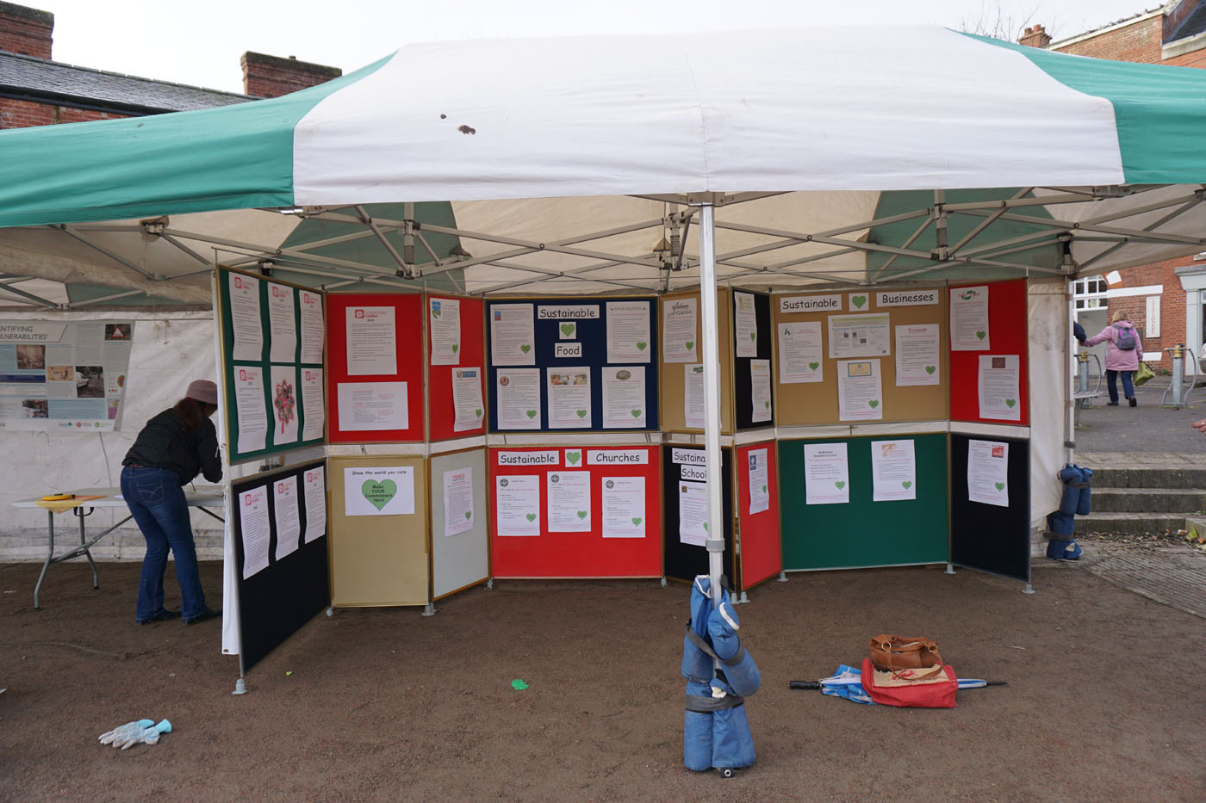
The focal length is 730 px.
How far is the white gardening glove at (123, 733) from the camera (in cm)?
320.1
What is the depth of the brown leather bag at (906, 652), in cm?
342.6
